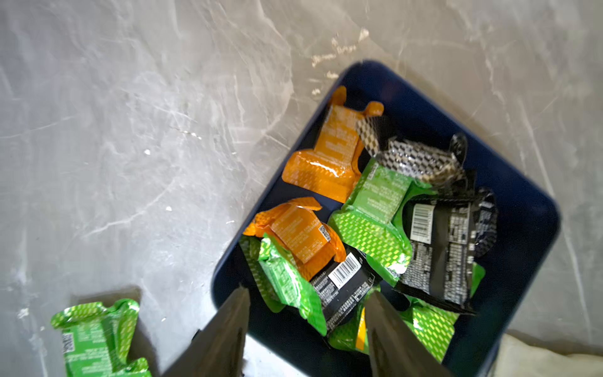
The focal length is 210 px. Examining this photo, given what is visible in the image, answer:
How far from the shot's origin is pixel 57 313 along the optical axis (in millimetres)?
172

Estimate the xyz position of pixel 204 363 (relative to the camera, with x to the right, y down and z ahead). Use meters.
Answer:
(-0.029, 0.050, 0.062)

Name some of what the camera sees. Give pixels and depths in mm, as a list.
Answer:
- cookies (368, 209): 170 mm

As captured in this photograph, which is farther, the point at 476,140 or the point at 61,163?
the point at 61,163

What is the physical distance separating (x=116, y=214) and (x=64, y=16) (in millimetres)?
167

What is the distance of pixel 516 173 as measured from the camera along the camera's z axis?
0.149 meters

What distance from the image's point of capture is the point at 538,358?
0.198 meters

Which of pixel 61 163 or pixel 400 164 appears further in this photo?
pixel 61 163

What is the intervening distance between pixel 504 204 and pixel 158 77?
315 mm

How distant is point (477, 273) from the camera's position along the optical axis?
168 millimetres

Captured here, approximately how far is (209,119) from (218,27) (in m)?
0.078

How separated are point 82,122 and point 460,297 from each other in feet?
1.051

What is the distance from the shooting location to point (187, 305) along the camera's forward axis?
18.7 cm

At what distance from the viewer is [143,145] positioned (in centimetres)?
18.5

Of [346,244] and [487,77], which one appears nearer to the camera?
[346,244]

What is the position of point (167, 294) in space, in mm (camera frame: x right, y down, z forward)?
(-120, 93, 186)

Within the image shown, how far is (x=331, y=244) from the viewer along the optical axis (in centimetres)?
17.7

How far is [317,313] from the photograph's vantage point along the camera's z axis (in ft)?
0.462
